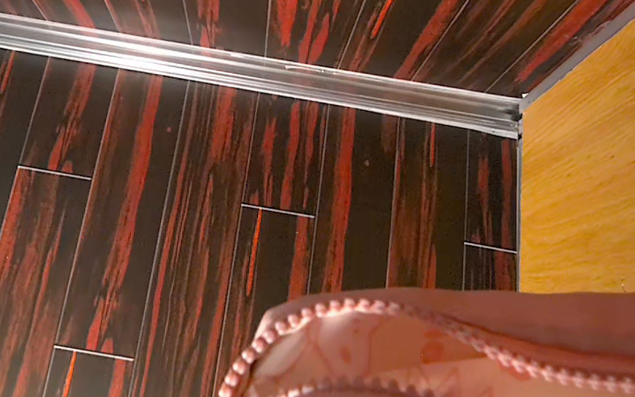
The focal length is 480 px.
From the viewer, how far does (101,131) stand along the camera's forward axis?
0.70 meters

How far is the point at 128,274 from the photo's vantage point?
0.65 metres

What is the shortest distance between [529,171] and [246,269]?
0.40 meters

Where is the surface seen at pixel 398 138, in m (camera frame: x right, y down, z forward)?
(0.119, -0.085, 0.784)

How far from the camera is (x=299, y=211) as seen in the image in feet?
2.37

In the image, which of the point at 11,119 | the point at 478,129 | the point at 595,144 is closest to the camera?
the point at 595,144

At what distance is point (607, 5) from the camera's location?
0.59 m

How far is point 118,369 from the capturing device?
617 millimetres

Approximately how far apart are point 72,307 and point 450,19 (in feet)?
1.99

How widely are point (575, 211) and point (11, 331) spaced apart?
2.373ft

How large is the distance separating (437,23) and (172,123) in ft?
1.28

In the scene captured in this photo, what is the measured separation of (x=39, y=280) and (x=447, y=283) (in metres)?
0.59

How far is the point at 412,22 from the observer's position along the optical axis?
0.64 m

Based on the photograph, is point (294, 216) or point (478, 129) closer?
point (294, 216)

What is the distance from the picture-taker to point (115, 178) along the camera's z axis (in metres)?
0.69

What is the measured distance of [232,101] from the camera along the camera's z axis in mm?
752

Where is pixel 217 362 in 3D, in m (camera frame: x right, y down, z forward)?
(-0.141, 0.214, 0.643)

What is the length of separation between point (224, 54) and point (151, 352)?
0.42 meters

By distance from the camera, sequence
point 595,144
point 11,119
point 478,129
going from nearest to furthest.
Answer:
point 595,144 < point 11,119 < point 478,129

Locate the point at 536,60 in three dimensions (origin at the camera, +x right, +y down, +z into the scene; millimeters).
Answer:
(282, -168, 698)

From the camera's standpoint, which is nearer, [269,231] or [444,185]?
[269,231]

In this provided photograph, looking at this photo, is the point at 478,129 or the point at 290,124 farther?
the point at 478,129

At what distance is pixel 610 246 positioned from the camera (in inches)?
20.97
